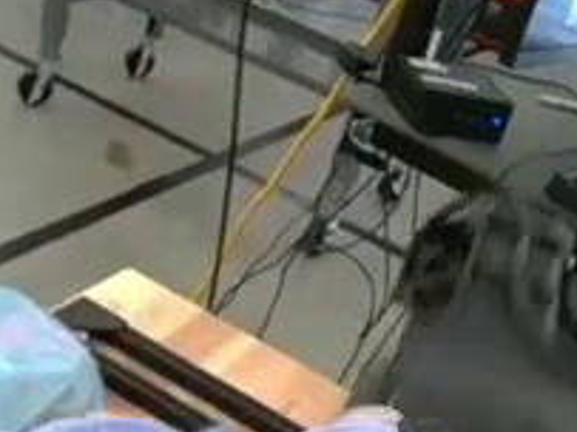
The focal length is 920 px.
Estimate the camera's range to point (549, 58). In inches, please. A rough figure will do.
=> About 40 in from the camera.
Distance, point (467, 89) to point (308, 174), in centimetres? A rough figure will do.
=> About 226 cm apart.
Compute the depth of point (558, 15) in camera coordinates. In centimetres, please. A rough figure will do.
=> Somewhere near 97 cm.
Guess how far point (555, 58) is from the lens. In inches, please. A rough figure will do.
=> Maybe 40 in.
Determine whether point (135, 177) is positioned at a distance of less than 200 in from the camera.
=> yes
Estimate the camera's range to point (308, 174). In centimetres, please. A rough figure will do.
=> I'd estimate 333 cm.
